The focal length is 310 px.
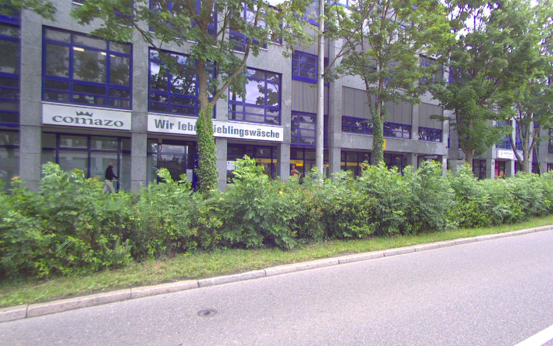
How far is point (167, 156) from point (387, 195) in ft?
42.1

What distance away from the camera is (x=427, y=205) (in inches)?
305

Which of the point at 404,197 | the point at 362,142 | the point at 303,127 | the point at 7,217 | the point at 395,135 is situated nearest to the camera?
the point at 7,217

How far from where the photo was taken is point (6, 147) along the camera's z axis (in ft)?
44.7

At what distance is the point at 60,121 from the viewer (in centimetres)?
1206

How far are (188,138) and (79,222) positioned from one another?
44.3ft

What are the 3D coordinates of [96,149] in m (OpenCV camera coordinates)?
(-8.65, -1.08, 15.18)

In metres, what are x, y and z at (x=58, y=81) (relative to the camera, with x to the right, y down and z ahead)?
(-8.51, -3.41, 12.30)

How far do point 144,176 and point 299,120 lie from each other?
30.0 ft

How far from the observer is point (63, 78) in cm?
1243

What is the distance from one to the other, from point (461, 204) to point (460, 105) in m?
10.5

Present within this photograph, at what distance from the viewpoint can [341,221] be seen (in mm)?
6854

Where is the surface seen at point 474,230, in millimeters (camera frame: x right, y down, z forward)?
(5367, 1489, 8518)

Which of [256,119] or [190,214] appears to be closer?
[190,214]

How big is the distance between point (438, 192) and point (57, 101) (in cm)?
1366

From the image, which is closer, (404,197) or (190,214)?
(190,214)

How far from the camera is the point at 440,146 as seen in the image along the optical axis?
24.8m

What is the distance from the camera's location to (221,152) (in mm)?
15687

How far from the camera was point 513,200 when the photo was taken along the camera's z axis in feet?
33.8

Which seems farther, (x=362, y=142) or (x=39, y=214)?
(x=362, y=142)

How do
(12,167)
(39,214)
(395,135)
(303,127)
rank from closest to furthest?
(39,214) → (12,167) → (303,127) → (395,135)

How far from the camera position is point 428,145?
78.9 ft

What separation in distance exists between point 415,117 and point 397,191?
1778 centimetres
